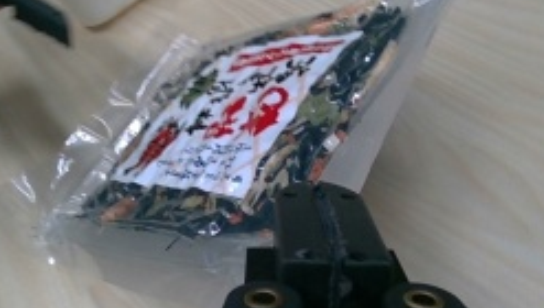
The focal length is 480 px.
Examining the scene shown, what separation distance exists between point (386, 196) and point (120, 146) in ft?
0.57

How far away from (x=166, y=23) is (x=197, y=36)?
40 millimetres

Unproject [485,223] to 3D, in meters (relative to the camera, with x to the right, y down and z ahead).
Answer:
(0.098, 0.032, 0.219)

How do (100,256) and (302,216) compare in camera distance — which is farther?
(100,256)

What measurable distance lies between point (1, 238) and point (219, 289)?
0.520 ft

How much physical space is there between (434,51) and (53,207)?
0.25 m

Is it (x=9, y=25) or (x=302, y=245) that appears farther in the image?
(x=9, y=25)

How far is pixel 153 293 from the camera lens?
0.795 feet

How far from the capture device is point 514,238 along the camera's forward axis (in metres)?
0.21

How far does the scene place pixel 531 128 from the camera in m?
0.24

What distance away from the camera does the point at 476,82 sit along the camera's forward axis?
0.27 m

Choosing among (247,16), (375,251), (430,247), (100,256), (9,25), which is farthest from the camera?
(9,25)

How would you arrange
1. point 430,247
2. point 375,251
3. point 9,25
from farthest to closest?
point 9,25 → point 430,247 → point 375,251

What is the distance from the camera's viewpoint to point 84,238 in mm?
277

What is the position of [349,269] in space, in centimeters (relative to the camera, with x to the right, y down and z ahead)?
(1.2, 1.9, 7.6)

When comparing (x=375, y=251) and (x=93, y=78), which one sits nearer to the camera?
(x=375, y=251)

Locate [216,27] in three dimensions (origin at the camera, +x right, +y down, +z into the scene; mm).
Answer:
(-42, -95, 367)

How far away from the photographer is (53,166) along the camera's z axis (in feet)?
1.06

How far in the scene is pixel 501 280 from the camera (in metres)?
0.20

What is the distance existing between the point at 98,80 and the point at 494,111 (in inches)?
10.93

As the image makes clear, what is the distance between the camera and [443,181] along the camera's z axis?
0.24 metres

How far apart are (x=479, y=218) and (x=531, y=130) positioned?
0.06 meters

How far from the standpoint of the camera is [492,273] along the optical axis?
205 millimetres
